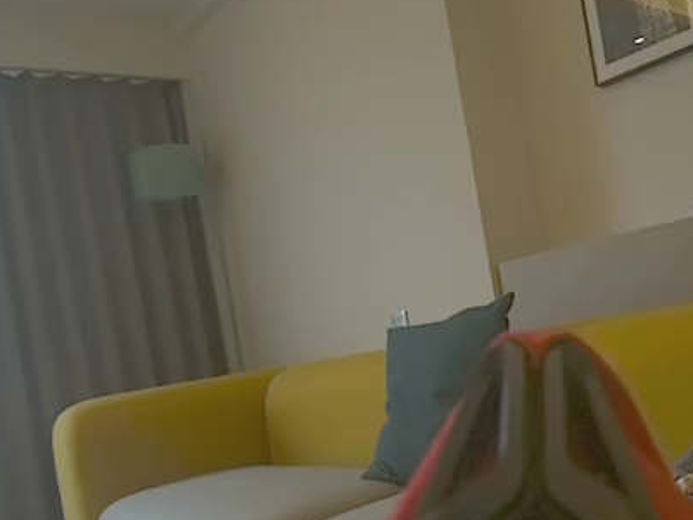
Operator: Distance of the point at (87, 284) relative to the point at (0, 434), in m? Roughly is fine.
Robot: Roughly 0.6 metres.
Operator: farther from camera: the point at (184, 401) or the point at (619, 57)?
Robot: The point at (184, 401).
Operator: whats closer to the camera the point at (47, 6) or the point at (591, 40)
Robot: The point at (591, 40).
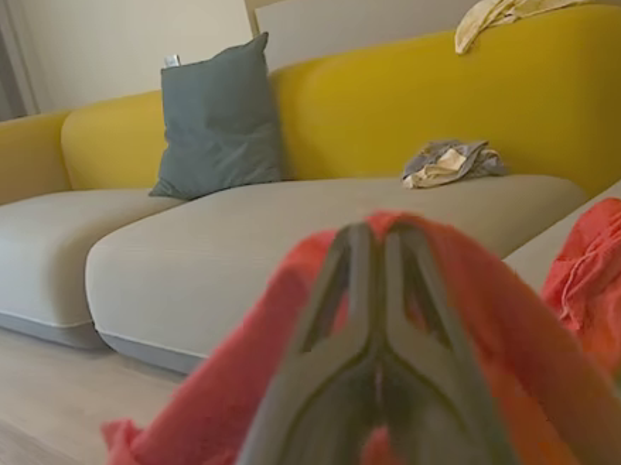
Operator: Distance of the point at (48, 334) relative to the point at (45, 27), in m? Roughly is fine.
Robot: Roughly 1.8 metres.
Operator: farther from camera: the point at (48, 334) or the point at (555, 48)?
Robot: The point at (48, 334).
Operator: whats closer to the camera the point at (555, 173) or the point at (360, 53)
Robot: The point at (555, 173).
